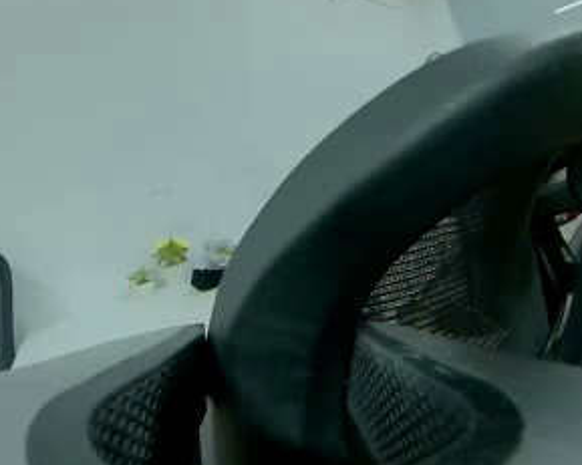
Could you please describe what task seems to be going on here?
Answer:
The gripper seems to be reaching around a thick, dark, curved part, perhaps to grasp or move it.
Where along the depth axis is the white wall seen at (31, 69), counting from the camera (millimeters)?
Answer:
723
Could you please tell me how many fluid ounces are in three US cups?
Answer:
Three US cups are equal to 24 US fluid ounces.
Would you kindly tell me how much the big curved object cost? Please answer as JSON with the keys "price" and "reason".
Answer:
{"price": null, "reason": "The photo doesn't show what the object cost."}
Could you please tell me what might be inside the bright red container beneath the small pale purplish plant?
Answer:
The container beneath that plant is actually black rather than red, and only the plant can be seen in it.
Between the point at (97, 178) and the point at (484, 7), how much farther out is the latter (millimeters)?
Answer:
1169
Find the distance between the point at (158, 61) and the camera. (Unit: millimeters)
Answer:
1004
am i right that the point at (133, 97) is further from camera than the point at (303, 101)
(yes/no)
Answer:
No
